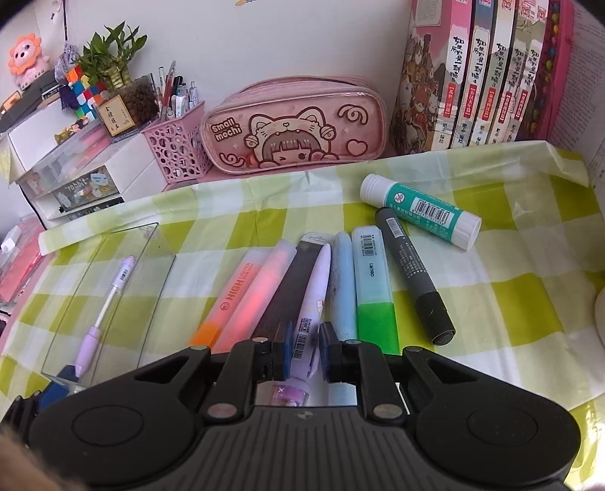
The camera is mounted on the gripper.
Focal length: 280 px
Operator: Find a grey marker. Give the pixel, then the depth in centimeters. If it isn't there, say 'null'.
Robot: (412, 276), 18 centimeters
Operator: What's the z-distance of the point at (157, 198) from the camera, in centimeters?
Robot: The image puts the point at (157, 198) at a depth of 30 centimeters.
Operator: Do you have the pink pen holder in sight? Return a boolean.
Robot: true
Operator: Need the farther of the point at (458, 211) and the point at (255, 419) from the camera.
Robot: Between the point at (458, 211) and the point at (255, 419), the more distant from the lens is the point at (458, 211).
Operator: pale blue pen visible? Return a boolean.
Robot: true
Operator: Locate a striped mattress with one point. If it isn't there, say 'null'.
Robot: null
